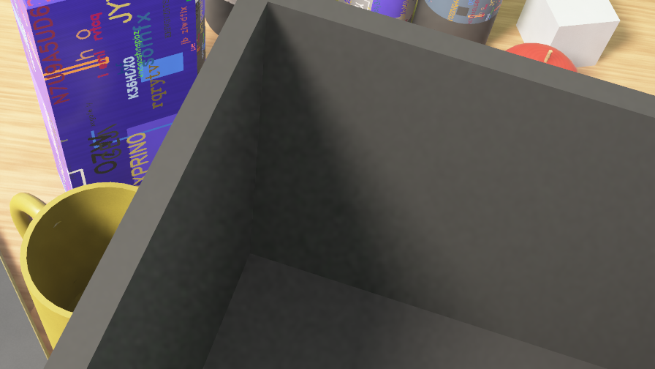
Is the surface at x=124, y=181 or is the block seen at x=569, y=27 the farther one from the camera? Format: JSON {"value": "block seen at x=569, y=27"}
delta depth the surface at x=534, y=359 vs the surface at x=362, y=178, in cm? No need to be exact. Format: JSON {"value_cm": 8}
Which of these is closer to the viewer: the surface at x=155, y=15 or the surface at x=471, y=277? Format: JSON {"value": "surface at x=155, y=15"}
